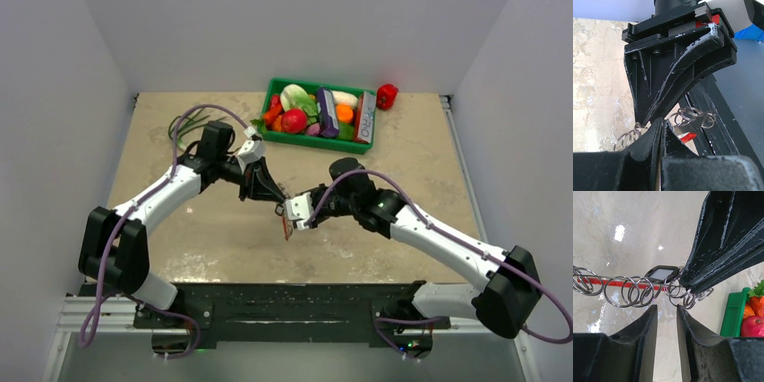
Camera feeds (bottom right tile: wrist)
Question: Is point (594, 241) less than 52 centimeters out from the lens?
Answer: Yes

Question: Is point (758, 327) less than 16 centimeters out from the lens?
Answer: No

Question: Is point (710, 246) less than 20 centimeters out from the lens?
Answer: Yes

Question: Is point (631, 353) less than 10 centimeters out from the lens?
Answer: Yes

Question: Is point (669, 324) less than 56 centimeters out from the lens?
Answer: Yes

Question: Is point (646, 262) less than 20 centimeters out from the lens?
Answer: No

